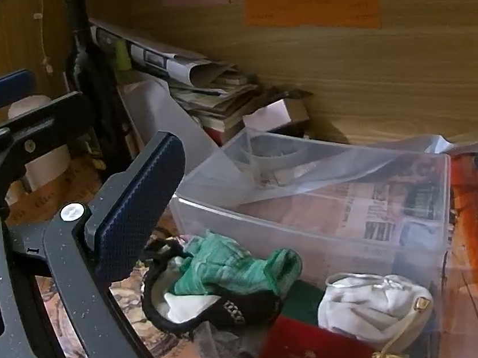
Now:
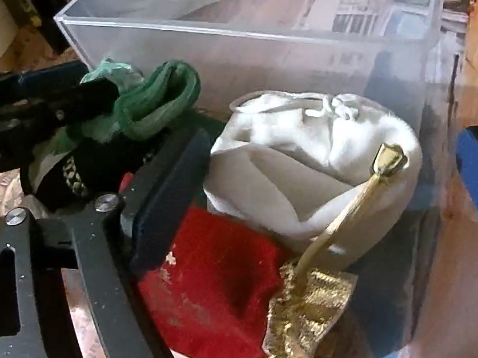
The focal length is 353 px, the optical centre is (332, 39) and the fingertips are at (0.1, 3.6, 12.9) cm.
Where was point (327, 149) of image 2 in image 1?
[385, 302]
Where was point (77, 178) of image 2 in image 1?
[239, 314]
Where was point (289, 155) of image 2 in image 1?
[367, 307]
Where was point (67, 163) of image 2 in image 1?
[228, 304]
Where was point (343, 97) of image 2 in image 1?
[389, 277]
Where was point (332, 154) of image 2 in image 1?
[388, 304]
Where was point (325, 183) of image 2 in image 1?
[385, 318]
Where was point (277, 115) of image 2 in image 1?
[358, 288]
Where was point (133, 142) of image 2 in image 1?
[274, 296]
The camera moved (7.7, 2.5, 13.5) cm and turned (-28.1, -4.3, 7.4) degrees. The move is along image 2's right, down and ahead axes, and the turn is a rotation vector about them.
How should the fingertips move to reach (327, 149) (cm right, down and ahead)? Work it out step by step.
In image 1: (385, 302)
Lens distortion: too large to triangulate
Depth ≈ 11.9 cm
Right of the camera ≈ -0.2 cm
Down from the camera ≈ 3.9 cm
Offset = (right, down, depth) − fingertips = (-0.2, 3.9, 11.9) − (0.1, 3.6, 12.9) = (-0.3, 0.3, -1.0) cm
Between the fingers? yes
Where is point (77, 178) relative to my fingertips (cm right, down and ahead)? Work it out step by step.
In image 1: (239, 314)
Lens distortion: too large to triangulate
Depth ≈ 11.1 cm
Right of the camera ≈ -10.8 cm
Down from the camera ≈ 5.9 cm
Offset = (right, down, depth) − fingertips = (-10.8, 5.9, 11.1) − (0.1, 3.6, 12.9) = (-10.9, 2.3, -1.8) cm
Between the fingers? no
